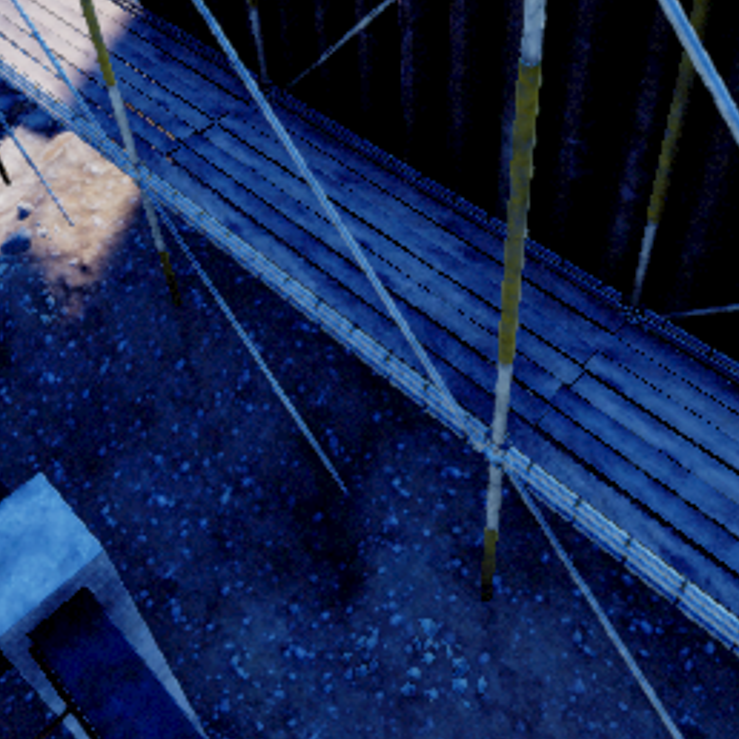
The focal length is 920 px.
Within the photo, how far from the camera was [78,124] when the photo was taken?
8.17m

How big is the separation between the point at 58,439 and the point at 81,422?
276 mm

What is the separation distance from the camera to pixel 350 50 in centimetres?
741

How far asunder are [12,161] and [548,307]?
328 inches

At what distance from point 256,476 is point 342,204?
2.89 meters

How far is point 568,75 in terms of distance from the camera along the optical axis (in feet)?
18.8

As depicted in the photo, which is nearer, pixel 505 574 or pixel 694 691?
pixel 694 691

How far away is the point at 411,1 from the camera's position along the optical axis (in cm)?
627

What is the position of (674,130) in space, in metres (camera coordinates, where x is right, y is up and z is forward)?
(1.76, 1.41, 5.18)

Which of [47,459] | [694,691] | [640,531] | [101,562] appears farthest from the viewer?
[47,459]

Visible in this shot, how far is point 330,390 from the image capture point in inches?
346

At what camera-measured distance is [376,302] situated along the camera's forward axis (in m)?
6.71

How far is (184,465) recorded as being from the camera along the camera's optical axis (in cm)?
894

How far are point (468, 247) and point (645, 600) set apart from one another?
3.12m

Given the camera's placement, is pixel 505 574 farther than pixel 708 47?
Yes

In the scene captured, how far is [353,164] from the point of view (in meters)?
7.61

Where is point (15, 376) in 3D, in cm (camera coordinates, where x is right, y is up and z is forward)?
(-375, 0, 977)

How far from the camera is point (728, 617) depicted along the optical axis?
527 cm

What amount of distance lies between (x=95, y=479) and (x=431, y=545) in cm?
335

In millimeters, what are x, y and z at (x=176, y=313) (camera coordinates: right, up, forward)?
(-1959, 629, 9224)

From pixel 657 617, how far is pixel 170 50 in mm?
6682

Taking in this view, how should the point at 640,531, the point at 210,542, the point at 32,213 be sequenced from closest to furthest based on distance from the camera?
1. the point at 640,531
2. the point at 210,542
3. the point at 32,213

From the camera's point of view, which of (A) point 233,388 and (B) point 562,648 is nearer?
(B) point 562,648
